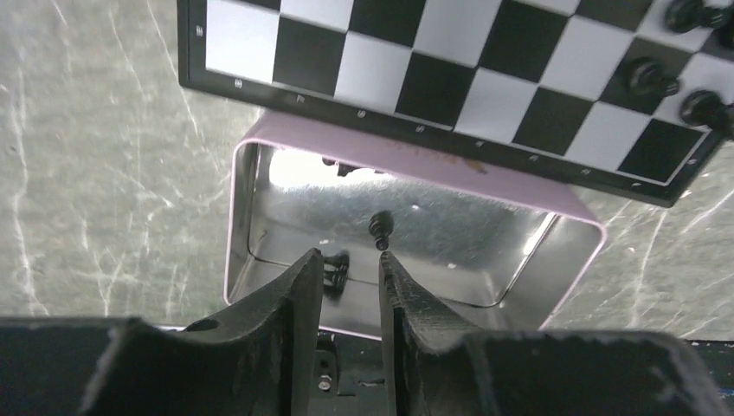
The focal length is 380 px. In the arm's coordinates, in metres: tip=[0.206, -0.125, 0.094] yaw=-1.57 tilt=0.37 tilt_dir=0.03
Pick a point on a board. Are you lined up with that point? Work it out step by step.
Board: pixel (482, 80)
Spot straight below the gripper: (358, 169)
Gap right in the picture ≈ 0.061 m
Gap up in the picture ≈ 0.055 m
Picture right, in the arm's axes = (cos(yaw), sin(yaw)) = (cos(-1.57), sin(-1.57)) = (0.001, -1.000)
Picture up, in the arm's axes = (-sin(yaw), cos(yaw)) = (1.000, 0.001)
Move = gap right × picture right + gap up × picture up = 0.061 × (0.001, -1.000) + 0.055 × (1.000, 0.001) = (0.055, -0.061) m
New position = tip + move = (0.206, -0.125) + (0.055, -0.061) = (0.261, -0.186) m
Length of the move = √(0.055² + (-0.061)²) = 0.082 m
Lined up (within 0.02 m)? 0.082 ≥ 0.02, so no
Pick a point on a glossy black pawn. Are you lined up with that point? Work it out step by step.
Glossy black pawn: pixel (648, 80)
Spot straight below the gripper: (358, 169)
Gap right in the picture ≈ 0.139 m
Gap up in the picture ≈ 0.057 m
Picture right, in the arm's axes = (cos(yaw), sin(yaw)) = (cos(-1.57), sin(-1.57)) = (0.001, -1.000)
Picture up, in the arm's axes = (-sin(yaw), cos(yaw)) = (1.000, 0.001)
Move = gap right × picture right + gap up × picture up = 0.139 × (0.001, -1.000) + 0.057 × (1.000, 0.001) = (0.057, -0.139) m
New position = tip + move = (0.206, -0.125) + (0.057, -0.139) = (0.263, -0.264) m
Length of the move = √(0.057² + (-0.139)²) = 0.150 m
Lined up (within 0.02 m)? 0.150 ≥ 0.02, so no
